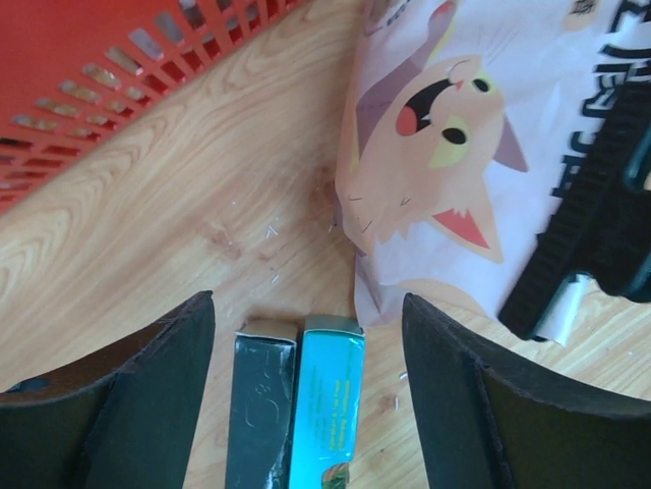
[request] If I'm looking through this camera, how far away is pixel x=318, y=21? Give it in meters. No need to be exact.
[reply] 0.32 metres
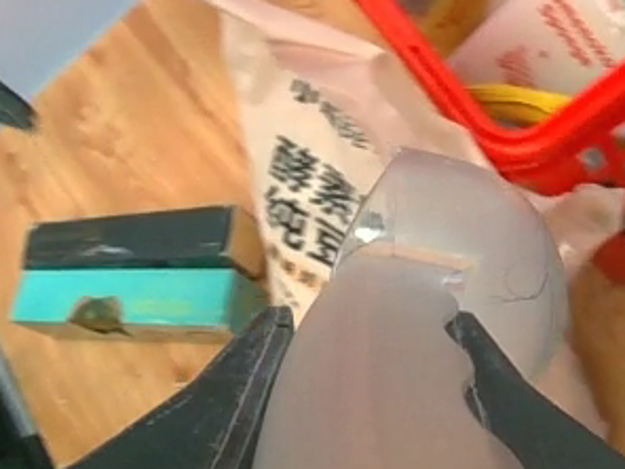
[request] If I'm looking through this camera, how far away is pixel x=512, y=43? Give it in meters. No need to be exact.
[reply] 0.49 metres
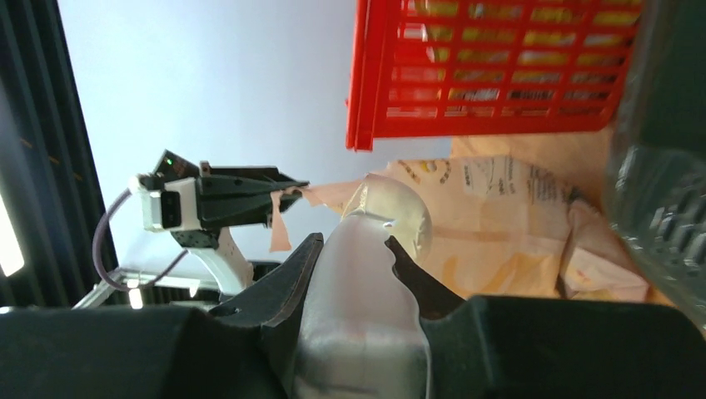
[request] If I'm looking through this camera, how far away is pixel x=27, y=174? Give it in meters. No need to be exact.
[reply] 1.86 metres
